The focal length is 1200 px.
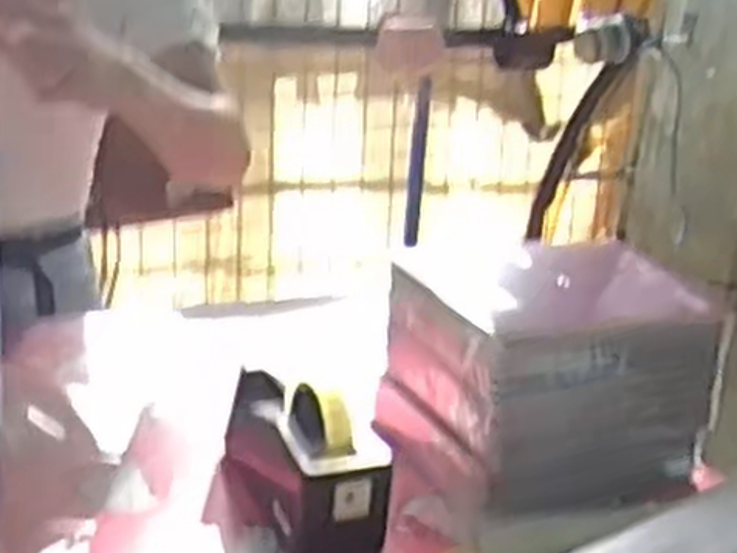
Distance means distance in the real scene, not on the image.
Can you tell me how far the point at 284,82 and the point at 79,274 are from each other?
732 mm

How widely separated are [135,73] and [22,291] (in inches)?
18.05

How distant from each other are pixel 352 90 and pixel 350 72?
33mm

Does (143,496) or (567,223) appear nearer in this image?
(143,496)

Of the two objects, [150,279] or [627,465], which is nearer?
[627,465]

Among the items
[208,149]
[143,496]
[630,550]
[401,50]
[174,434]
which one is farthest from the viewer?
[401,50]

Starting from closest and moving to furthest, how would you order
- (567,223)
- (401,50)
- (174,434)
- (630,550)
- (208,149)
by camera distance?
(630,550), (174,434), (208,149), (401,50), (567,223)

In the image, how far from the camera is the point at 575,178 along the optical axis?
2.686 metres

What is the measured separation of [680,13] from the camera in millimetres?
2242

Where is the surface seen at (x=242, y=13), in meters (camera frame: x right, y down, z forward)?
(-0.208, -0.436, 2.013)

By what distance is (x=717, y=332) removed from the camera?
3.619 feet

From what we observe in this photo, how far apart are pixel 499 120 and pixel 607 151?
0.331 meters

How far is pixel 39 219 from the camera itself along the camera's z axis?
142.1cm

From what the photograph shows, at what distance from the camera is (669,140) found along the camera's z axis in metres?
2.289

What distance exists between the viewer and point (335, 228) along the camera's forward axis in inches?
84.79

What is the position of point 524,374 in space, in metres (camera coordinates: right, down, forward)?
(0.130, 0.082, 0.995)

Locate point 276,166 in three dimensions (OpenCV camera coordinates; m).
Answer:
(-0.162, -0.194, 2.129)

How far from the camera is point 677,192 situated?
2.287 metres

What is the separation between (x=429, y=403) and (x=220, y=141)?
1.301 ft

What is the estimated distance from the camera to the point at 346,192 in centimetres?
214.3

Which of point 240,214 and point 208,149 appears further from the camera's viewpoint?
point 240,214

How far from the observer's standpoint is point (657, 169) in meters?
2.337

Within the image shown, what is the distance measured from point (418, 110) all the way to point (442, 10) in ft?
0.595
